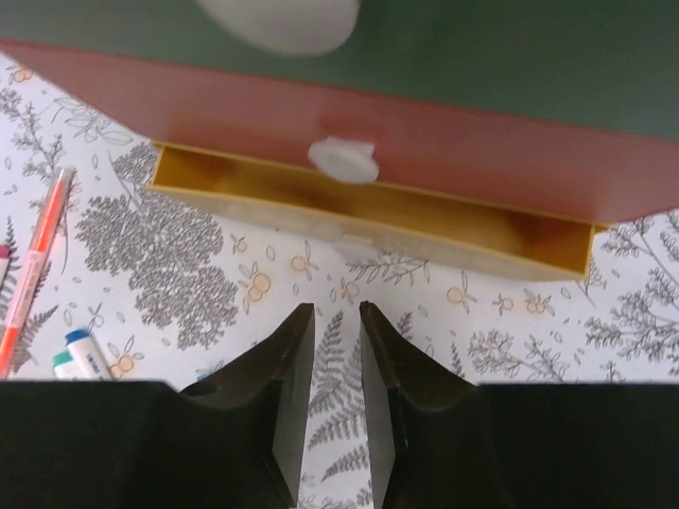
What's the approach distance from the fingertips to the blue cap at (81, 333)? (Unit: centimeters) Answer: 4.2 centimetres
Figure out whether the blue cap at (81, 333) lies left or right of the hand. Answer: left
